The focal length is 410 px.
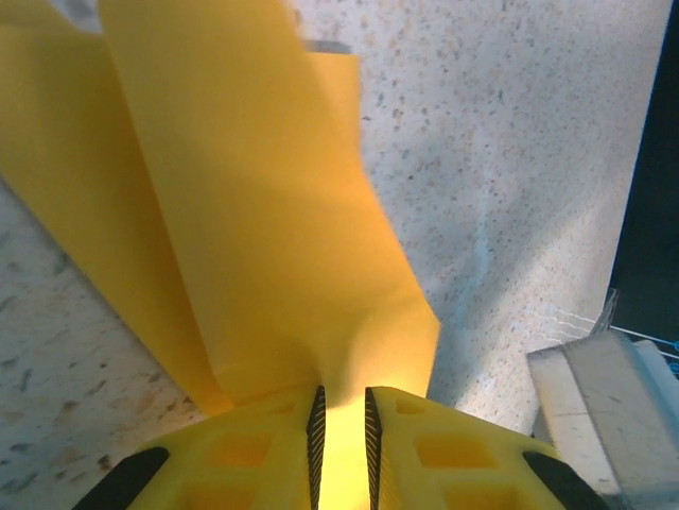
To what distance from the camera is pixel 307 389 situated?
8.5cm

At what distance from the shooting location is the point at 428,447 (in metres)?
0.069

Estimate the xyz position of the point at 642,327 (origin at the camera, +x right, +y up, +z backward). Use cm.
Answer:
(42.0, -10.1, -56.6)

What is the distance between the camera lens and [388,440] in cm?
6.6

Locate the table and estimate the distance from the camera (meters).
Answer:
(509,159), 0.186 meters

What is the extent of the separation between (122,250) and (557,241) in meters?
0.285

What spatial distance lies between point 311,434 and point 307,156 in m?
0.058

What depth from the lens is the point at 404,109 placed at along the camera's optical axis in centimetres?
11.9

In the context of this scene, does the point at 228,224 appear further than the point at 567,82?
No

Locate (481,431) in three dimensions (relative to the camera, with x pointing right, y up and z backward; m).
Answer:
(0.024, -0.030, -0.069)

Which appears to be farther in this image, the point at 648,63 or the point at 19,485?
the point at 648,63

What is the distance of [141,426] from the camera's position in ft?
0.260

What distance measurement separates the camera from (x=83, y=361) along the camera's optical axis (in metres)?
0.069

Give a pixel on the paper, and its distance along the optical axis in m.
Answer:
(244, 213), 0.086 m

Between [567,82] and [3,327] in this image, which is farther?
[567,82]

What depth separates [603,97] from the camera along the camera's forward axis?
288 mm

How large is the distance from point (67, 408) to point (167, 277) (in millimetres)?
27

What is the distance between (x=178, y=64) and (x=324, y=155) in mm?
38

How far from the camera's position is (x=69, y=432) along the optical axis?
2.74 inches
